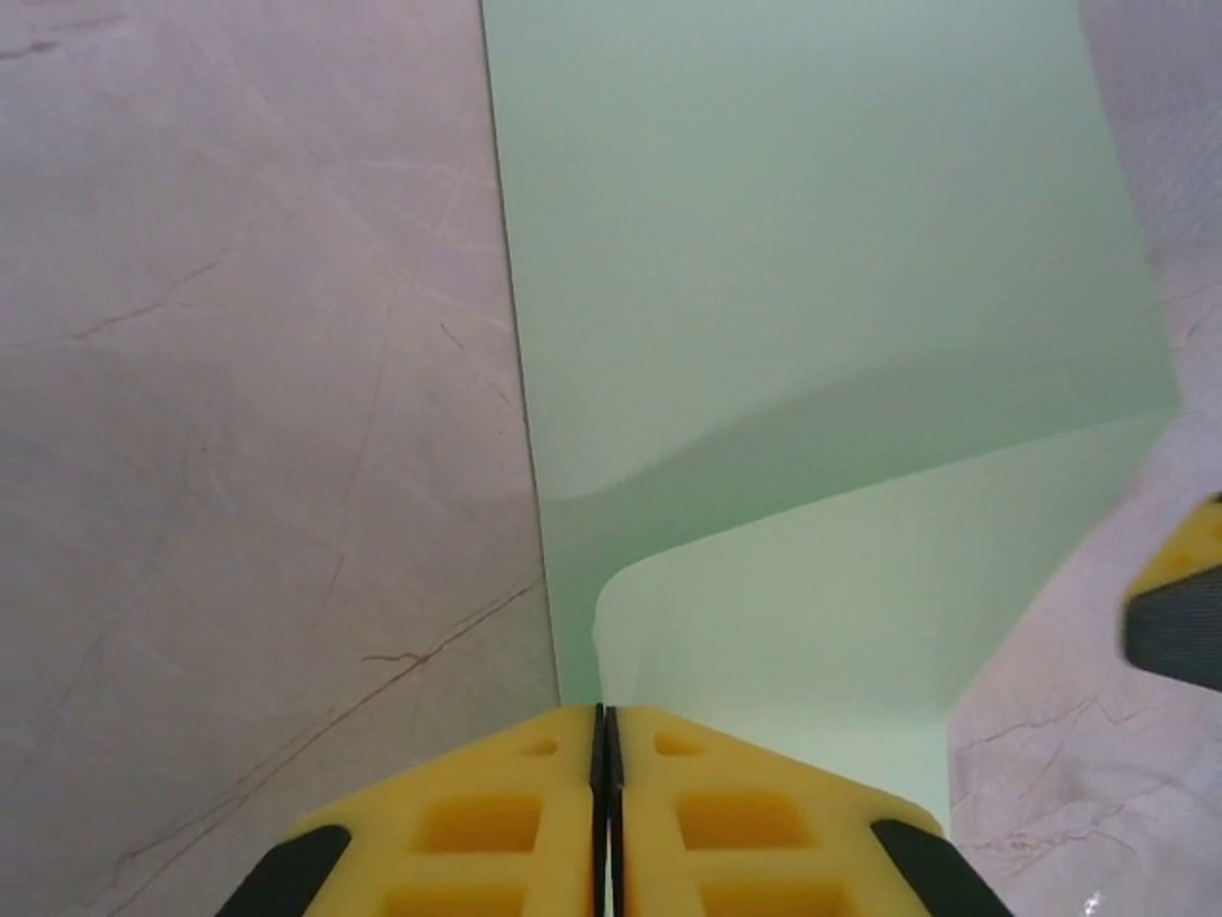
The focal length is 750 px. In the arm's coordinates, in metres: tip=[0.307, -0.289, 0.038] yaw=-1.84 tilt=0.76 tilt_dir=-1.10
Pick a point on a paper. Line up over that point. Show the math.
Paper: pixel (825, 249)
Where the gripper would land: (530, 708)
Gap right in the image ≈ 0.063 m
Gap up in the image ≈ 0.076 m
Image right, in the arm's axes = (cos(yaw), sin(yaw)) = (cos(-1.84), sin(-1.84)) = (-0.266, -0.964)
Image up, in the arm's axes = (-sin(yaw), cos(yaw)) = (0.964, -0.266)
Move = gap right × image right + gap up × image up = 0.063 × (-0.266, -0.964) + 0.076 × (0.964, -0.266) = (0.057, -0.081) m
Target = tip + move = (0.307, -0.289) + (0.057, -0.081) = (0.364, -0.370) m
Length of the move = √(0.057² + (-0.081)²) = 0.099 m
Lined up already (within 0.02 m)? 0.099 ≥ 0.02, so no
